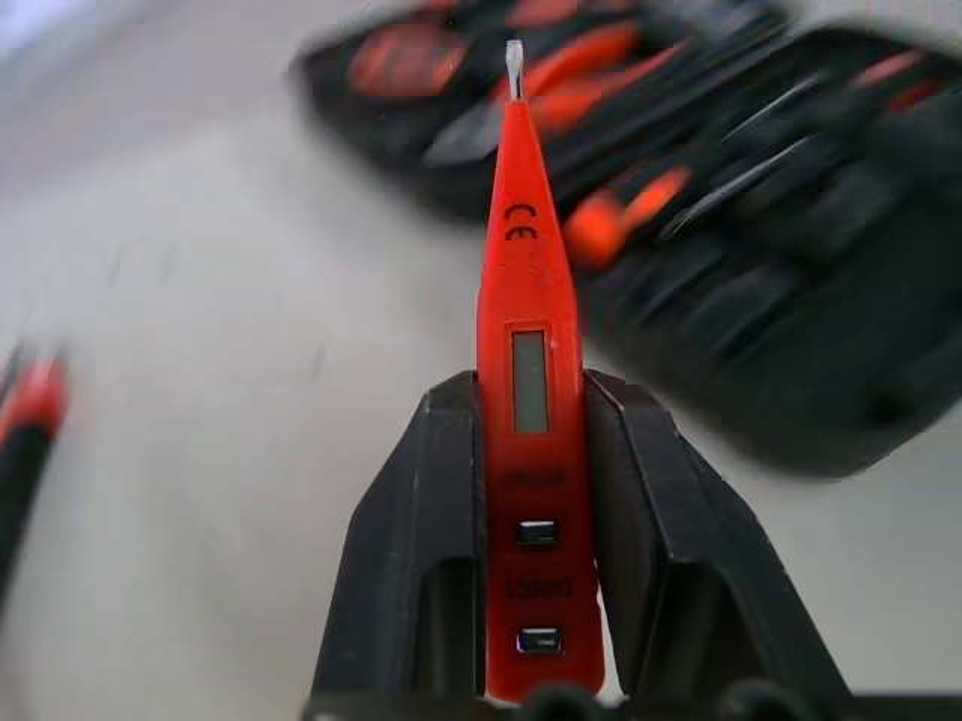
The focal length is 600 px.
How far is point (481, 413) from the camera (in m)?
0.084
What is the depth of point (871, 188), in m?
0.202
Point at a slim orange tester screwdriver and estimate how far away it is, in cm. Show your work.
Pixel: (525, 374)
Opposite edges: (477, 371), (582, 368)
Apparent span = √((582 - 477)² + (371 - 368)²) = 105 px
Physical span ≈ 1.5 cm
Distance = focal length × physical span / apparent span = 600 × 1.5 / 105 = 8.6 cm
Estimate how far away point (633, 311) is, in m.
0.174
